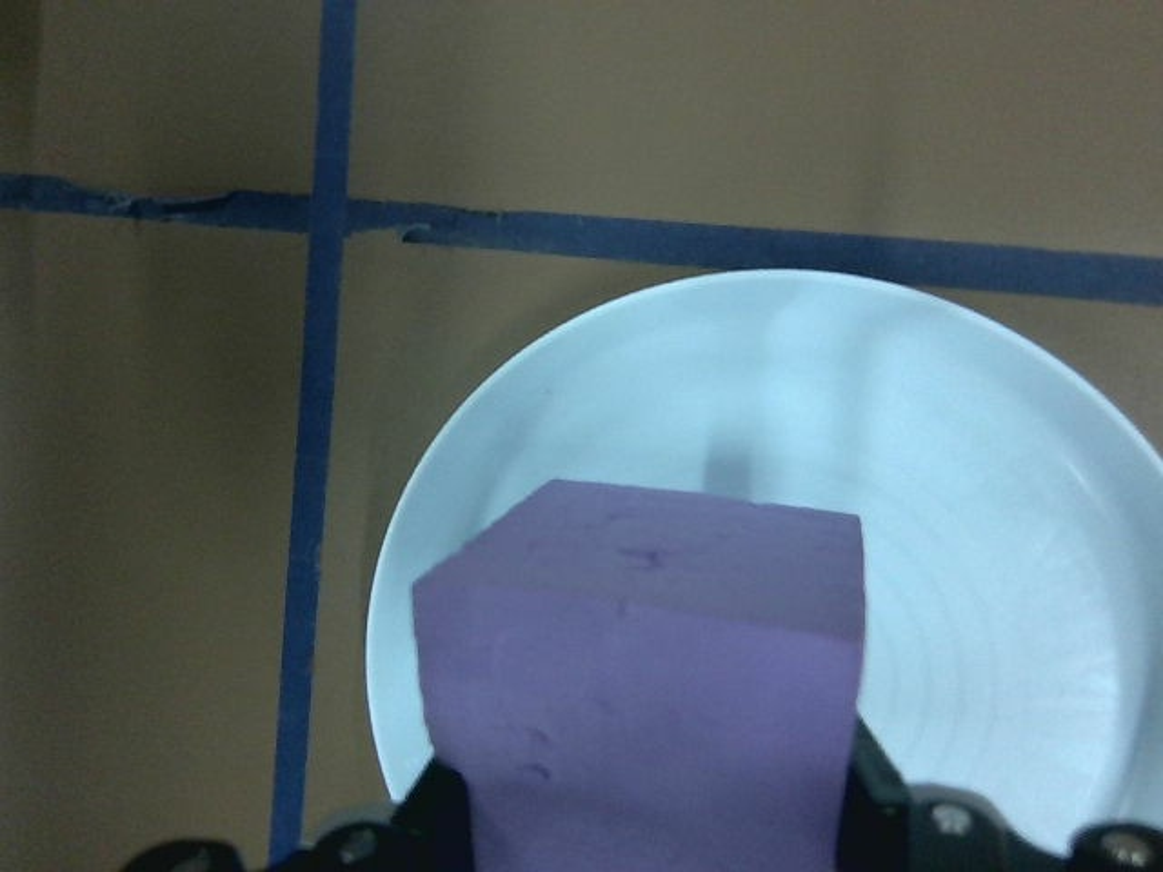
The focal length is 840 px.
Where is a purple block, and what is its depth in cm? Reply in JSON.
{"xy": [640, 682], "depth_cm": 12.3}
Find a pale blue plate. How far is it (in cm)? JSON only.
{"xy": [945, 602], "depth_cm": 18.9}
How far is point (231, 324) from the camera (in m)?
0.229
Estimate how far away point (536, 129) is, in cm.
20.4
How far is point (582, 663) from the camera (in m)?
0.125
